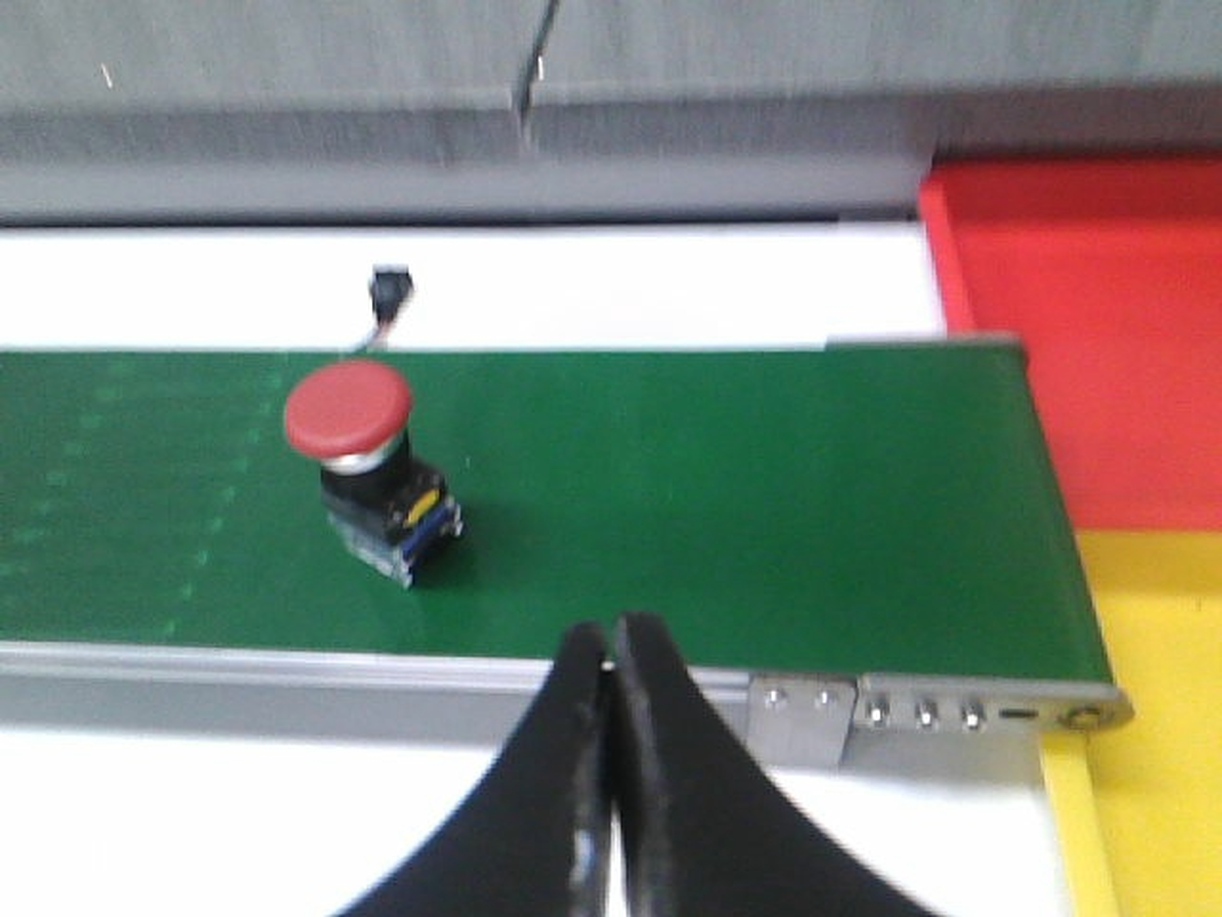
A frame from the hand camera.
If the green conveyor belt @ x=833, y=511 and the red button @ x=350, y=405 swapped places, on which side of the red button @ x=350, y=405 would the green conveyor belt @ x=833, y=511 then be in the image, right or left?
Left
After rotating the image a quarter turn to the right, would the red button @ x=350, y=405 sit below or above the green conveyor belt @ x=833, y=511?
Above
From which side should air be blown at the red tray @ x=1089, y=256 to move it toward the photo's middle, right or left?
Right
To push the red tray @ x=1089, y=256 off the farther of the photo's left and right edges, which side of it do I poke, right or left?
Right
